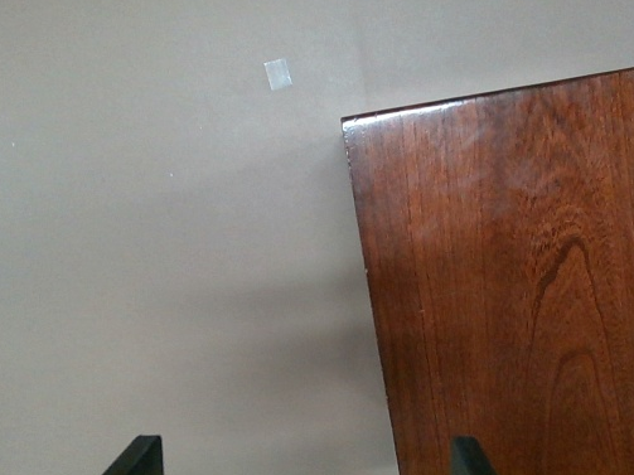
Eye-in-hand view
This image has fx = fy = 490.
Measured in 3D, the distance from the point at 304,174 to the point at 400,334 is 25.6 centimeters.
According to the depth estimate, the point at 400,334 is 37.3 centimeters from the camera.
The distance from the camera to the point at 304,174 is 56.8 centimeters.
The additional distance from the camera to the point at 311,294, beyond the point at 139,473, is 45.5 centimeters.
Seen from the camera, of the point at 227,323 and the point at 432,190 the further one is the point at 227,323.
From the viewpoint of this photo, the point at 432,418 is 38.2 centimeters away.
